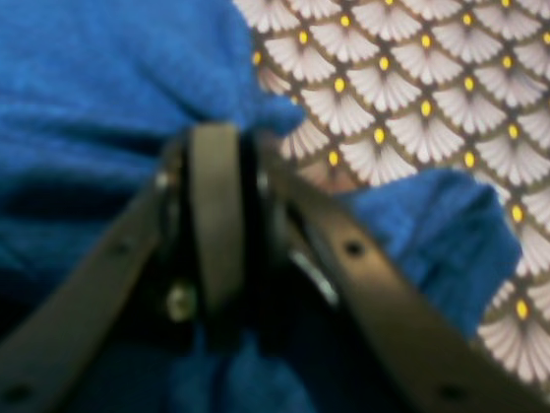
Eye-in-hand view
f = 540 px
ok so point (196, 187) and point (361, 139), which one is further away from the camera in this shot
point (361, 139)

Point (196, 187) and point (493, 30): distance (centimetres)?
about 21.7 cm

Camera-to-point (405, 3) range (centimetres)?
about 26.4 cm

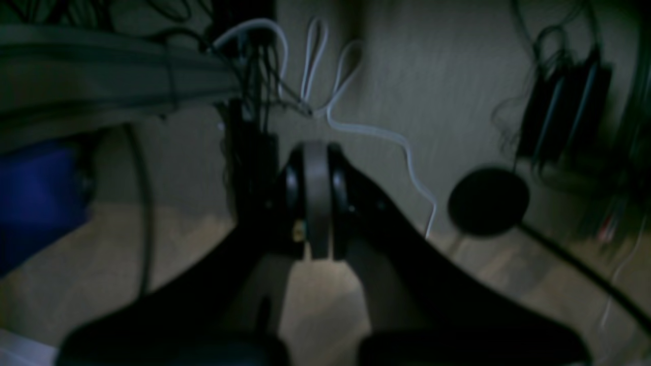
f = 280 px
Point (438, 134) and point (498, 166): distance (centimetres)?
about 10.2 cm

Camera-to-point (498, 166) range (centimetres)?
about 38.5 cm

